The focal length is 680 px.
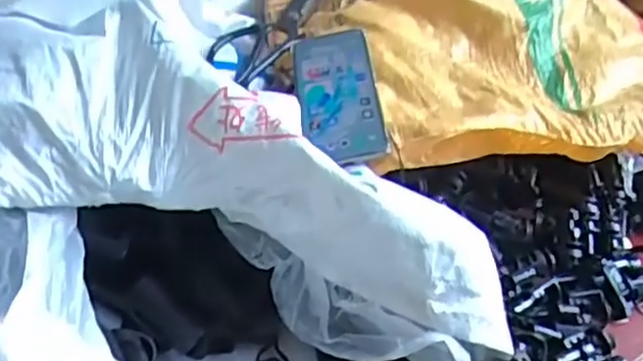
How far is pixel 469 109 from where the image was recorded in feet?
2.10

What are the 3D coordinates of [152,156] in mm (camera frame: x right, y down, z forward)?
(-110, -16, 438)

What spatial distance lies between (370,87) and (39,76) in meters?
0.29

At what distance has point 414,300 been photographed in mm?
459

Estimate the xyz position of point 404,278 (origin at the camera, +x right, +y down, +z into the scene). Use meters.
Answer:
(0.055, 0.065, 0.451)

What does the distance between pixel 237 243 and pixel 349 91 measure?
206 millimetres

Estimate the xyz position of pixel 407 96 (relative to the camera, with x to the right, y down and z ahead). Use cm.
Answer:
(8.2, -8.0, 64.3)

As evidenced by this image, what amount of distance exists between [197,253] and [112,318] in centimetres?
7.2

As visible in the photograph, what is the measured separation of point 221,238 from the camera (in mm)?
483

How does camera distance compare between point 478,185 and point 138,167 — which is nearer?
point 138,167

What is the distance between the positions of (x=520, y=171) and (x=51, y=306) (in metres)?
0.44

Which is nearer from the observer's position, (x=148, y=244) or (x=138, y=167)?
(x=138, y=167)

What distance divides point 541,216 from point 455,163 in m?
0.10

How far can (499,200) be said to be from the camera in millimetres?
616

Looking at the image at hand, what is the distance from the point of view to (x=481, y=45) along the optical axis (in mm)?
726

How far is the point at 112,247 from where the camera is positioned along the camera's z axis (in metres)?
0.47

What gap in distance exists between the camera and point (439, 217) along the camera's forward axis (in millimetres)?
467

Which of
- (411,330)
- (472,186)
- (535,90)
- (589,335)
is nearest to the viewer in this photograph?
(411,330)

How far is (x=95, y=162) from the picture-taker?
429mm

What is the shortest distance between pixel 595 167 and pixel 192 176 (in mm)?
419

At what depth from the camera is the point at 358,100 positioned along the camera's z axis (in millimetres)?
612

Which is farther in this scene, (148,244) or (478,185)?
(478,185)

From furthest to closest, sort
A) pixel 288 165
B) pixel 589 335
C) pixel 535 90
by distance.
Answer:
pixel 535 90 > pixel 589 335 > pixel 288 165
